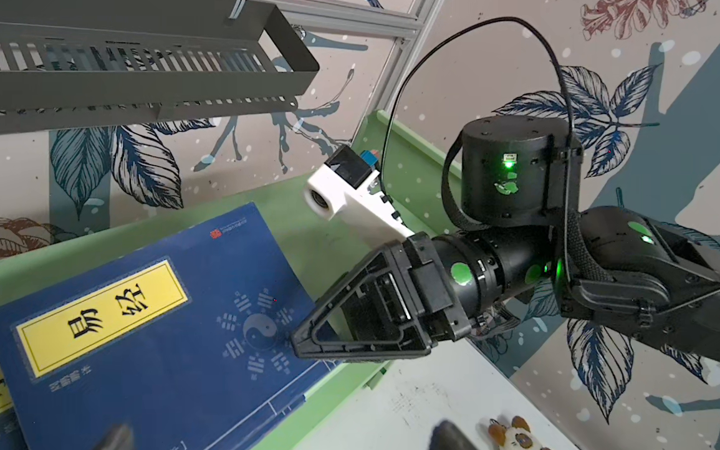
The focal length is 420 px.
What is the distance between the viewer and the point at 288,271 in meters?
0.323

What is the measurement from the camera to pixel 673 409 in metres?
0.767

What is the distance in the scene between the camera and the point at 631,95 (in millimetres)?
690

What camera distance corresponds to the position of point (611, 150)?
72.2 cm

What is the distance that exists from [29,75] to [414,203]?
42.8 cm

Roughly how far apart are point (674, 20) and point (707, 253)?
1.488ft

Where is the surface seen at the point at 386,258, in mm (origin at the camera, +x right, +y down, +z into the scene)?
(14, 19, 274)

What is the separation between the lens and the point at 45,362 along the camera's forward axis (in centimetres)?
20.2

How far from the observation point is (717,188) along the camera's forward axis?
66.5 centimetres

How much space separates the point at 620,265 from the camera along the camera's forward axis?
0.310 metres

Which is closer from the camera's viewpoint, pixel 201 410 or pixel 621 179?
pixel 201 410

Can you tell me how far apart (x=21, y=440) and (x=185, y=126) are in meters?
0.502

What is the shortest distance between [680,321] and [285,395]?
25.0cm

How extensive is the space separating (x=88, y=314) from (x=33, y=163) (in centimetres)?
36.1

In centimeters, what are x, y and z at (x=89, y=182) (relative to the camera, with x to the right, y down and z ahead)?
(-38.5, -5.5, 53.6)

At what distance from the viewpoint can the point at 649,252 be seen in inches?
12.31

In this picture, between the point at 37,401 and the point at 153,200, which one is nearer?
the point at 37,401

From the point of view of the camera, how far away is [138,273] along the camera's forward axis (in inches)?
10.09

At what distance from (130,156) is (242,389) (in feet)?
1.464

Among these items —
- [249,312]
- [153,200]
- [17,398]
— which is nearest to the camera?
[17,398]

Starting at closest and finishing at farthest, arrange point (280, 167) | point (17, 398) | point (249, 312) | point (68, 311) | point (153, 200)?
point (17, 398)
point (68, 311)
point (249, 312)
point (153, 200)
point (280, 167)

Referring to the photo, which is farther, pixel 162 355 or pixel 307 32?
pixel 307 32

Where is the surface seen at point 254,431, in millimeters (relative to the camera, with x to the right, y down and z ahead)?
(-65, 114, 249)
